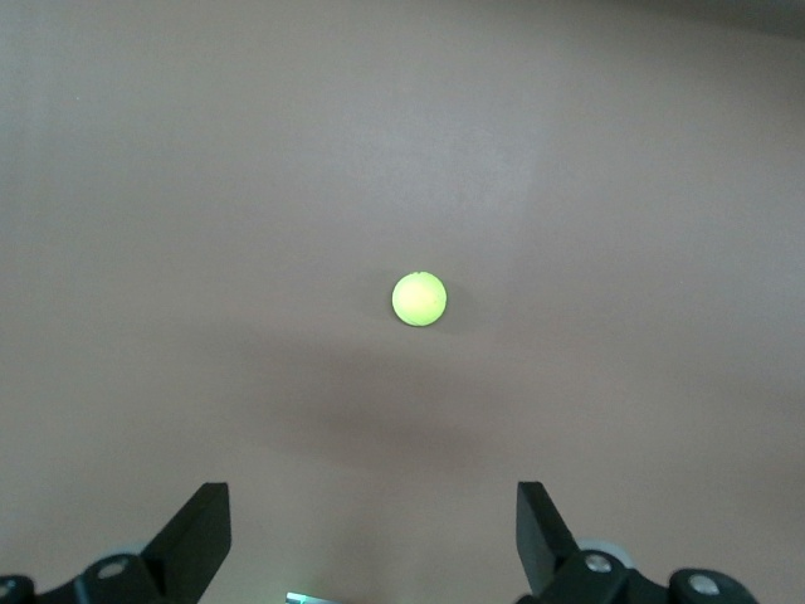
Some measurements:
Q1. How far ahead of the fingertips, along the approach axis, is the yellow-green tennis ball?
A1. Roughly 42.3 cm ahead of the tips.

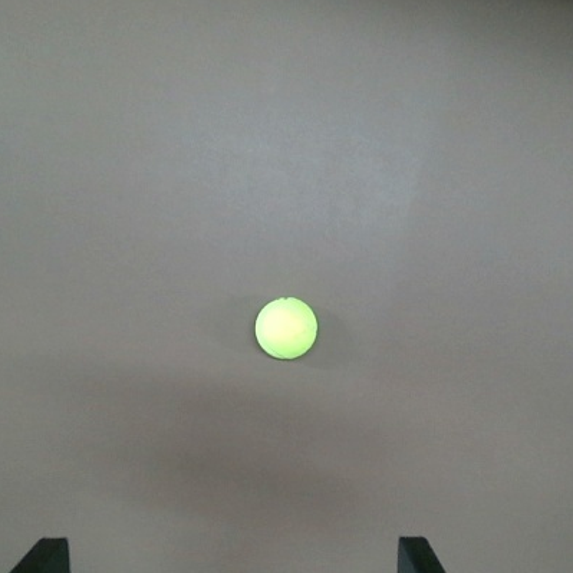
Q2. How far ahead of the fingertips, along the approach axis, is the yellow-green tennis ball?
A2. Roughly 42.3 cm ahead of the tips.

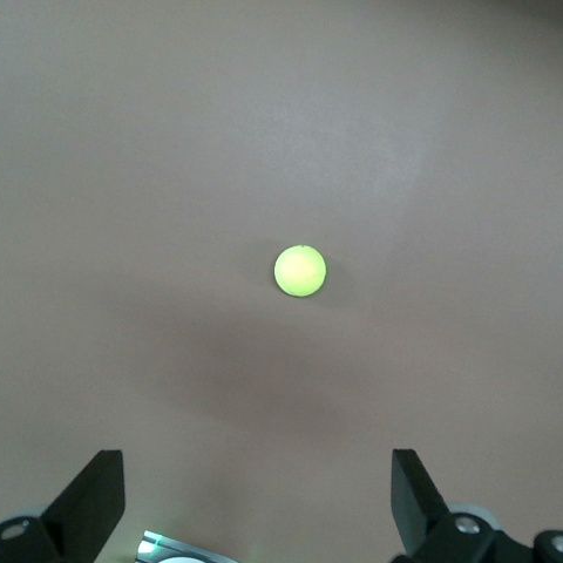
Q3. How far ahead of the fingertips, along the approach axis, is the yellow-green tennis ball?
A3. Roughly 41.3 cm ahead of the tips.

